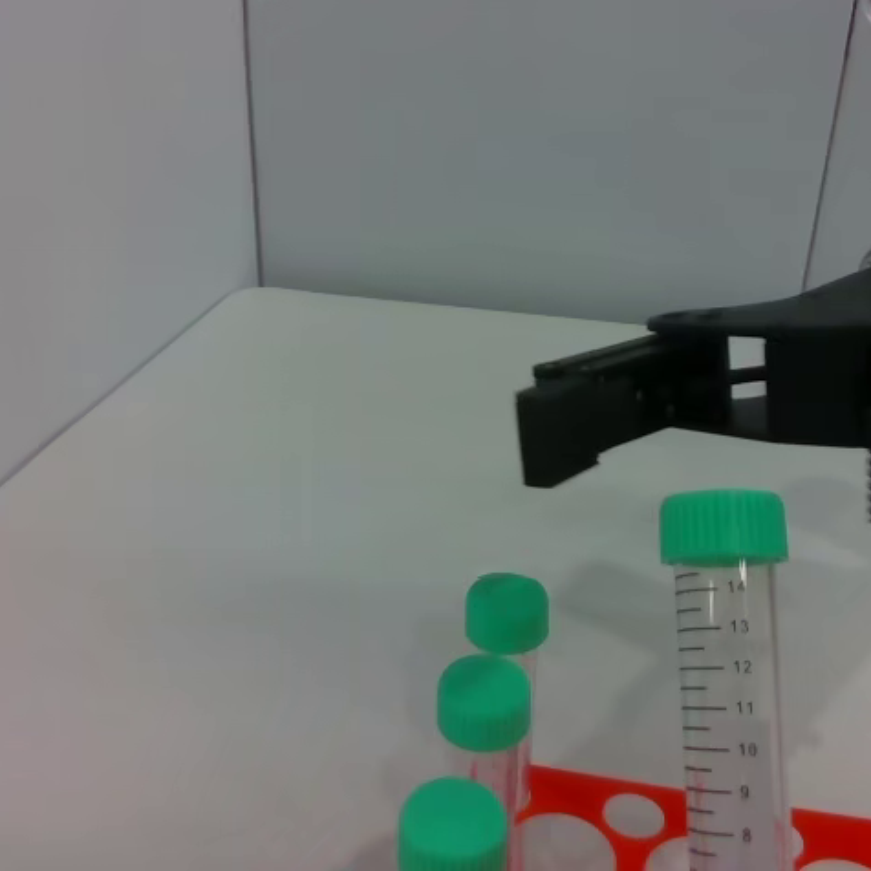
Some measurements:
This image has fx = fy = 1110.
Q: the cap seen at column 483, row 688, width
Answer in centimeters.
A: 2 cm.
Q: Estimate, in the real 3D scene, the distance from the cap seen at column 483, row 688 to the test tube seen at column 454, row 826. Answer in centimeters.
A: 4 cm.
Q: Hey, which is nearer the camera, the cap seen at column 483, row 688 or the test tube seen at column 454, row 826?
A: The test tube.
